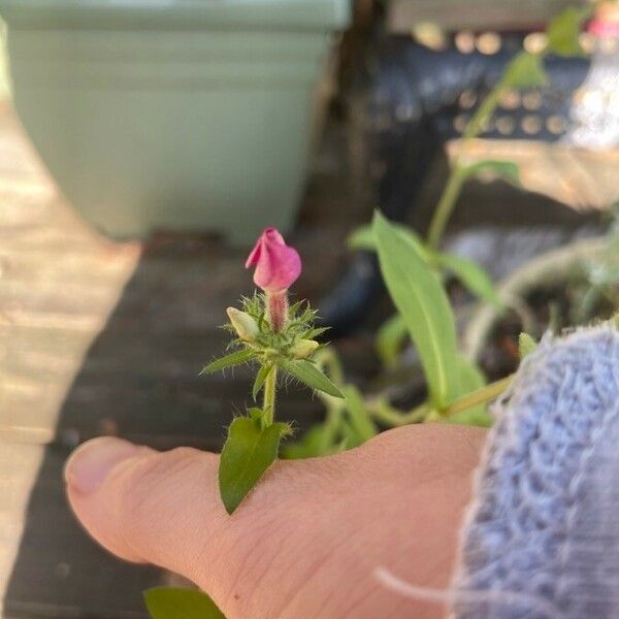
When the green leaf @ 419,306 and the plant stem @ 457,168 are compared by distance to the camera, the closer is the green leaf.
